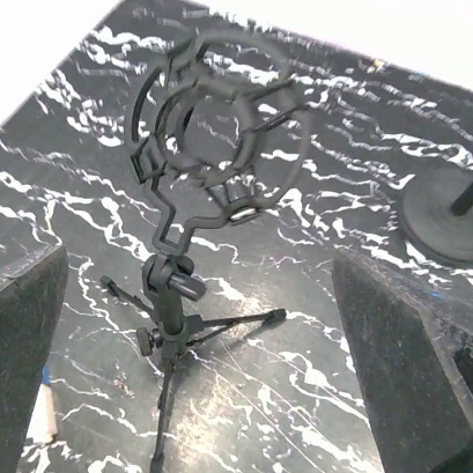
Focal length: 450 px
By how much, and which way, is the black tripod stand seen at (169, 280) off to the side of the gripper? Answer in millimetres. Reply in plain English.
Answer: Something like 18 mm left.
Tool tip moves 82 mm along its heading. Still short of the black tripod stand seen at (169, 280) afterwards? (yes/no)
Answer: No
